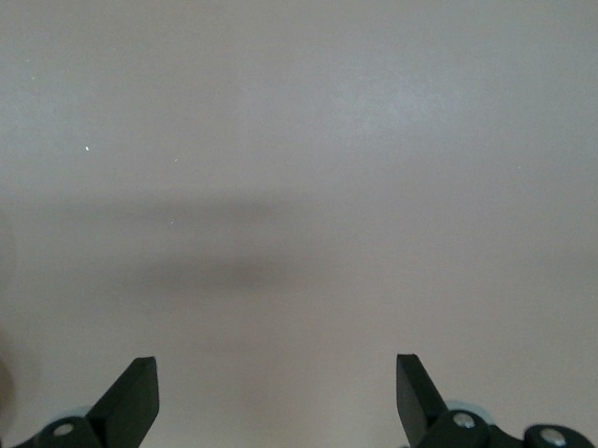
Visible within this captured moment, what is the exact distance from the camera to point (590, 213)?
1.711ft

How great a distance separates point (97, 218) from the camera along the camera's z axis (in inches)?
21.66

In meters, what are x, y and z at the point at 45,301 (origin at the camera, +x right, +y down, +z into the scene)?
(-0.360, 0.111, 0.577)

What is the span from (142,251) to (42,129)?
206 mm

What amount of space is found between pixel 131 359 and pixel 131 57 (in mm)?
416

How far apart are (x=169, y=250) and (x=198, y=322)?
11.0 cm

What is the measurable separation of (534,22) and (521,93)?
84 mm

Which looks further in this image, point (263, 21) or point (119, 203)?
point (119, 203)

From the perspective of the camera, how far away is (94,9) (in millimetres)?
498

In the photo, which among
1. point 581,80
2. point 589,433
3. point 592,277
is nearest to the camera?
point 581,80

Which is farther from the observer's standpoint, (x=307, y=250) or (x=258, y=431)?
(x=258, y=431)

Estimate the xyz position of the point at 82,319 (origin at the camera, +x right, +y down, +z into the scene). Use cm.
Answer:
(-30.9, 13.7, 58.0)

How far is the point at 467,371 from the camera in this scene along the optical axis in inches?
22.53

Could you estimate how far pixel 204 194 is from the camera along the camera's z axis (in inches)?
21.17

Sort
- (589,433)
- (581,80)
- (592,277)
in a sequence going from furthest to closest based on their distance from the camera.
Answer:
(589,433)
(592,277)
(581,80)

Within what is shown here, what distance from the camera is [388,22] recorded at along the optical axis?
486mm

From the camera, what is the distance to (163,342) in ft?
1.908

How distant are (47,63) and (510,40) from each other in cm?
58.2

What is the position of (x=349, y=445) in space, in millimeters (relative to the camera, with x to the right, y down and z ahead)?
(75, 329, 604)

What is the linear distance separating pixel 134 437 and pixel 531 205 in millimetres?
538

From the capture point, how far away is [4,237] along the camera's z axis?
1.839 ft

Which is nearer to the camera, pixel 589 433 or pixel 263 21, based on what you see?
pixel 263 21

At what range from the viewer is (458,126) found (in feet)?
1.664
